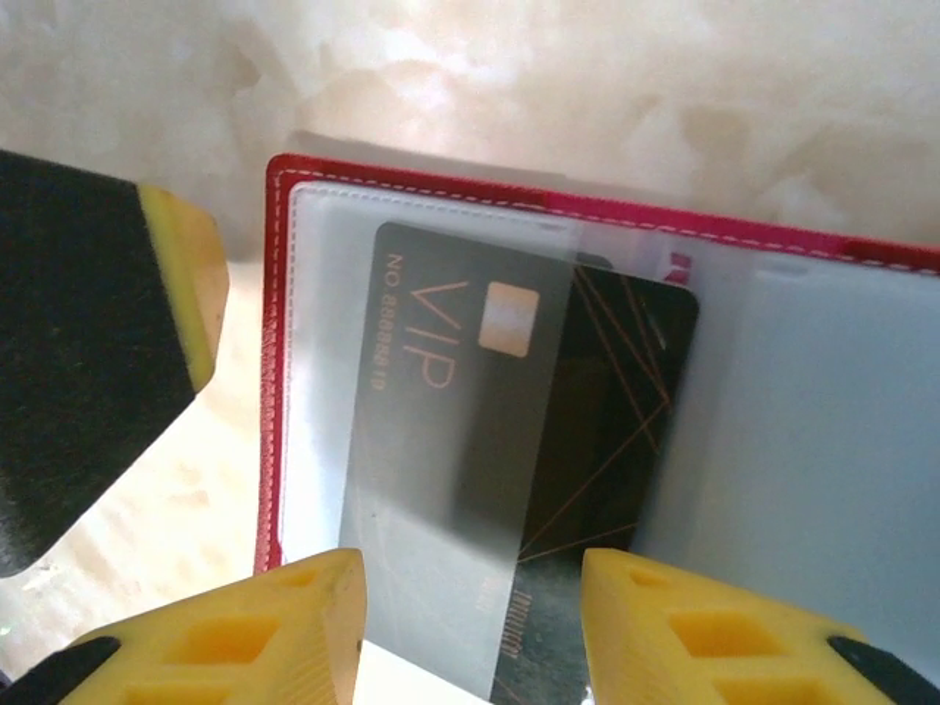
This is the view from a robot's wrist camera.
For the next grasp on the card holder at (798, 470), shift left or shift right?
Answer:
Right.
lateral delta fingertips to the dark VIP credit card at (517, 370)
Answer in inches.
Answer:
0.3 inches right.
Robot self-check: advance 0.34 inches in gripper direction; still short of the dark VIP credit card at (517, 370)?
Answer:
Yes.
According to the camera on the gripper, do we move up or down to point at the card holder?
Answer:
Up.
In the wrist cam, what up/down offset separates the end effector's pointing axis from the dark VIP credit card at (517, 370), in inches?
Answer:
1.0 inches up.
